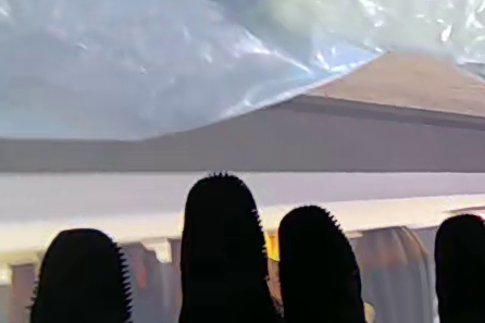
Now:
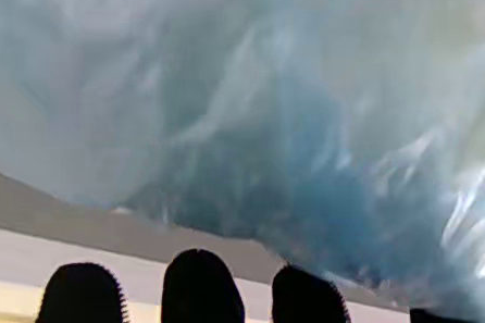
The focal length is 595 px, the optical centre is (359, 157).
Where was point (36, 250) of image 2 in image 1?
[16, 184]
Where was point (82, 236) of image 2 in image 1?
[57, 162]
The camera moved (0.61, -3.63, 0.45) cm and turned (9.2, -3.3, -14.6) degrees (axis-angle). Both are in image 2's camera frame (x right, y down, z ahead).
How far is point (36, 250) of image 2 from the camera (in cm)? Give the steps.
In image 1: (16, 184)
Lens distortion: small
Corrected for the turn = (16, 184) rotated by (-9.2, 3.3, 14.6) degrees = (50, 196)
Parallax in y = 196 - 250 = -54 px
Pixels from centre = 196 - 157 = 39 px
Depth = (focal length * move down - pixels from centre * move ahead) / parallax = (595 * (-3.63) - 39 * 0.45) / (-54) = (-2159.85 - 17.55) / (-54) = -2177.4 / (-54) = 40.3 cm
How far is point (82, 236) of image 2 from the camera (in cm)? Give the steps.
In image 1: (57, 162)
Lens distortion: small
Corrected for the turn = (57, 162) rotated by (-9.2, 3.3, 14.6) degrees = (94, 185)
Parallax in y = 185 - 236 = -51 px
Pixels from centre = 185 - 157 = 28 px
Depth = (focal length * move down - pixels from centre * move ahead) / parallax = (595 * (-3.63) - 28 * 0.45) / (-51) = (-2159.85 - 12.6) / (-51) = -2172.45 / (-51) = 42.6 cm
